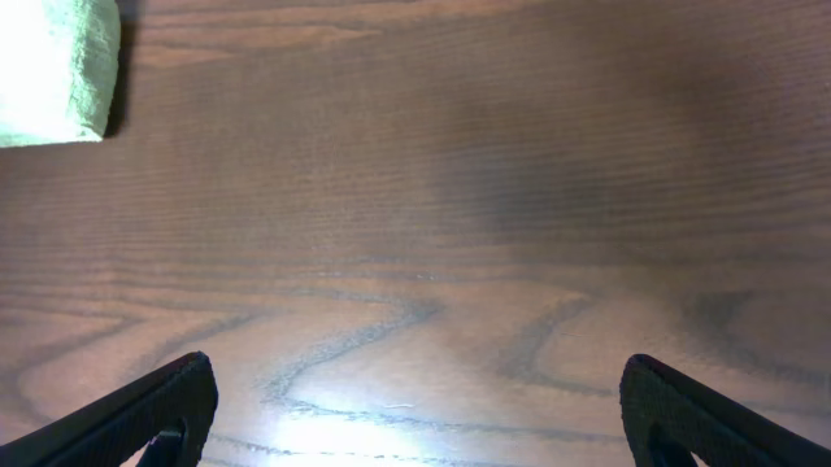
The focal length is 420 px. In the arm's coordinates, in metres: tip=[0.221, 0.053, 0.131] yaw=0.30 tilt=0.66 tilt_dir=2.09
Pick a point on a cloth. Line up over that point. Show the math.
Cloth: at (59, 33)
Spot straight below the gripper: (455, 349)
Gap right in the picture ~ -0.247 m
Gap up in the picture ~ 0.195 m
Picture right, in the arm's axes = (cos(yaw), sin(yaw)) = (cos(0.30), sin(0.30)) = (0.955, 0.296)
Picture up, in the arm's axes = (-sin(yaw), cos(yaw)) = (-0.296, 0.955)
Move = gap right * picture right + gap up * picture up = -0.247 * (0.955, 0.296) + 0.195 * (-0.296, 0.955) = (-0.294, 0.113) m
New position = tip + move = (0.221, 0.053) + (-0.294, 0.113) = (-0.073, 0.166) m
Distance to move = sqrt((-0.294)**2 + 0.113**2) = 0.315 m
Lined up before moving (within 0.02 m)? 0.315 >= 0.02, so no
